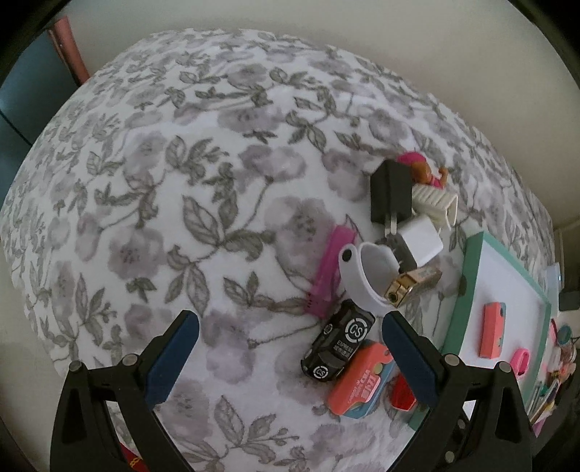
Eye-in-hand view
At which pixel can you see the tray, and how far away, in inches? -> column 462, row 290, 7.2 inches
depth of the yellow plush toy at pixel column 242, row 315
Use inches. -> I don't see a yellow plush toy.
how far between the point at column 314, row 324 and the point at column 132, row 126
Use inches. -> 13.0 inches
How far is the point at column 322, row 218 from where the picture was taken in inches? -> 7.8 inches
